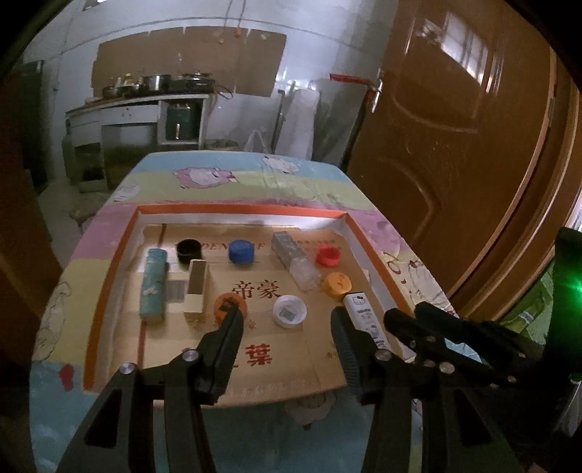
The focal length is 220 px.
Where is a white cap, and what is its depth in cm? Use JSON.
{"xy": [290, 307], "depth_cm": 21.2}
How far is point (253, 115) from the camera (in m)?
1.69
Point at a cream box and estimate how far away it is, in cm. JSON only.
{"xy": [196, 287], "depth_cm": 18.6}
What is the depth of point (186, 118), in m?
1.27
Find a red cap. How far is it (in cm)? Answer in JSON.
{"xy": [328, 255], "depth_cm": 27.0}
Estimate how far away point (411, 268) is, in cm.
32.1
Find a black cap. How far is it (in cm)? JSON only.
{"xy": [188, 248], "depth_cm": 23.1}
